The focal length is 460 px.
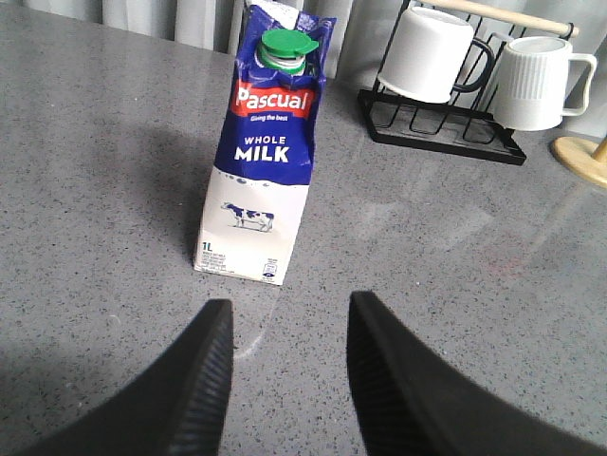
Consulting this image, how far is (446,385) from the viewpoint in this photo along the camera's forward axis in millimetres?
72

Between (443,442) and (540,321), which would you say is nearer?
(443,442)

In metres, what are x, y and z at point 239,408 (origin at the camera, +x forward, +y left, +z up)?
(0.298, 0.041, -0.129)

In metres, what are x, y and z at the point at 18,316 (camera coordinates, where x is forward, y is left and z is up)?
(0.311, 0.189, -0.073)

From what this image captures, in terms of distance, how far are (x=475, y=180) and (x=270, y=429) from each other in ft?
1.414

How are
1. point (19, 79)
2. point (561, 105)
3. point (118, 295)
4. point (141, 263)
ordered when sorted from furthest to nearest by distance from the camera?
point (561, 105) > point (19, 79) > point (141, 263) > point (118, 295)

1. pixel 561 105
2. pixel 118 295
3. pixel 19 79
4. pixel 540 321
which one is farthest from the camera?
pixel 561 105

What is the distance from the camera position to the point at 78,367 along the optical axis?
11.58 inches

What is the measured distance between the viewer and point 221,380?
0.095m

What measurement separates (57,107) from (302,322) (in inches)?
14.35

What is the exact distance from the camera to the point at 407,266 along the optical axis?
444mm

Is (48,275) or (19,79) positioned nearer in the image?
(48,275)

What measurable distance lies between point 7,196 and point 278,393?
279 mm

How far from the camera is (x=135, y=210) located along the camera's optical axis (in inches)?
16.32

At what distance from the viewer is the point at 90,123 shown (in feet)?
1.654

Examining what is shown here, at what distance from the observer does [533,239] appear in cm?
52.7

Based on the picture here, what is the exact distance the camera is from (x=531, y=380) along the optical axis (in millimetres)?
372

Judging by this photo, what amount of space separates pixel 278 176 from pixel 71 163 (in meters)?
0.243

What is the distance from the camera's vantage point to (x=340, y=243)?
447mm

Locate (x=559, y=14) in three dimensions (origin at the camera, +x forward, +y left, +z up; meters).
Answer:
(0.672, -0.366, 0.275)

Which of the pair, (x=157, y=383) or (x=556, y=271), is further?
(x=556, y=271)

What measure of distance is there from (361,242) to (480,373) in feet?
0.505

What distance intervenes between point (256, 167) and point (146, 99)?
32.8 centimetres
